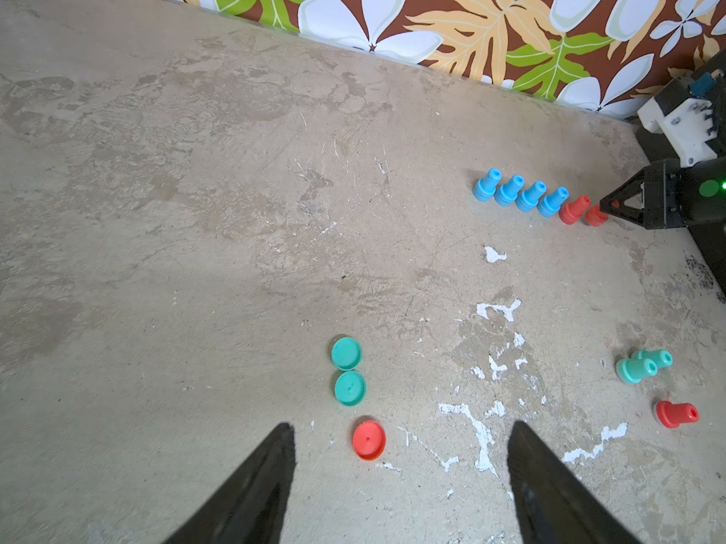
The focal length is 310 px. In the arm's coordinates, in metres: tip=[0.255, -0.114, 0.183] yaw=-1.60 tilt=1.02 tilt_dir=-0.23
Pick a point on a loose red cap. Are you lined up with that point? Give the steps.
Loose red cap: pixel (369, 440)
Going straight down, the gripper lands at: (336, 449)
Error right in the picture ~ 0.025 m
Error up in the picture ~ 0.006 m
Picture right, in the arm's axes = (cos(yaw), sin(yaw)) = (cos(-1.60), sin(-1.60)) = (-0.029, -1.000)
Picture up, in the arm's axes = (-sin(yaw), cos(yaw)) = (1.000, -0.029)
Move = error right * picture right + error up * picture up = 0.025 * (-0.029, -1.000) + 0.006 * (1.000, -0.029) = (0.005, -0.025) m
Target = tip + move = (0.255, -0.114) + (0.005, -0.025) = (0.260, -0.139) m
Length of the move = sqrt(0.005**2 + (-0.025)**2) = 0.025 m
Lined up (within 0.02 m)? 0.025 >= 0.02, so no
